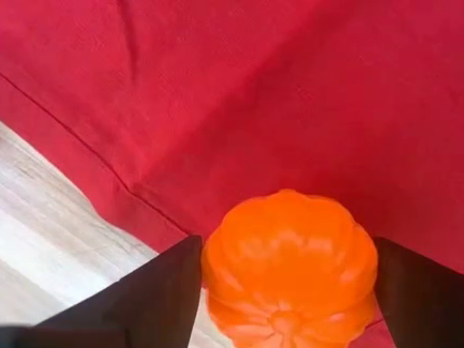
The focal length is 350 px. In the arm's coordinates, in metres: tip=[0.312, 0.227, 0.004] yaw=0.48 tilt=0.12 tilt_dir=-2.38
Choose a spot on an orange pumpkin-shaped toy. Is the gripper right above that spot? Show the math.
Orange pumpkin-shaped toy: at (289, 272)
Going straight down, the gripper lands at: (294, 249)
Offset right in the picture: about 0.000 m
Offset up in the picture: about 0.006 m, ignoring height (the point only appears below the landing spot because of the viewpoint)
Picture right, in the arm's axes = (cos(yaw), sin(yaw)) = (cos(0.48), sin(0.48)) = (0.887, 0.462)
Picture up, in the arm's axes = (-sin(yaw), cos(yaw)) = (-0.462, 0.887)
Move = offset right * picture right + offset up * picture up = 0.000 * (0.887, 0.462) + 0.006 * (-0.462, 0.887) = (-0.003, 0.005) m
Goal = tip + move = (0.312, 0.227) + (-0.003, 0.005) = (0.309, 0.232) m
Length of the move = sqrt((-0.003)^2 + 0.005^2) = 0.006 m
Lined up (within 0.02 m)? 0.006 < 0.02, so yes
